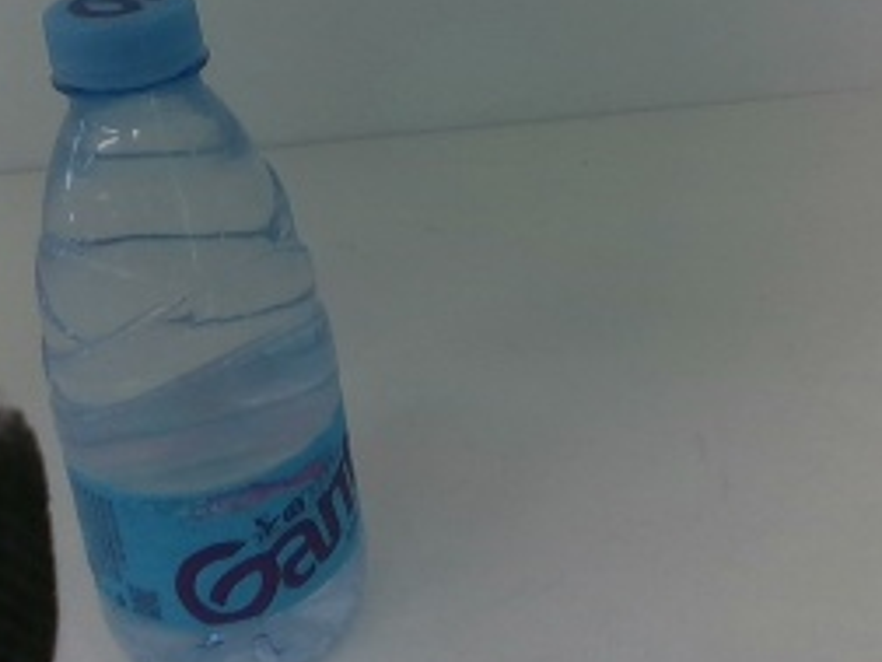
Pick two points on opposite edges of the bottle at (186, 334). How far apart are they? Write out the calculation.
Physical span: about 6.1 cm
Edge pixels: (48, 363), (319, 308)
Span in pixels = sqrt((319 - 48)^2 + (363 - 308)^2) = 277 px
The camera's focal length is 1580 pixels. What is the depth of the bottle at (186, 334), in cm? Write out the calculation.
Depth = focal length * physical span / span in pixels = 1580 * 6.1 / 277 = 34.8 cm
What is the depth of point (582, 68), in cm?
65.5
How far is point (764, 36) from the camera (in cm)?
64.9
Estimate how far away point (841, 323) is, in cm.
49.4
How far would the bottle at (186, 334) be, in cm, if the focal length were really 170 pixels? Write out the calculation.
Depth = focal length * physical span / span in pixels = 170 * 6.1 / 277 = 3.7 cm
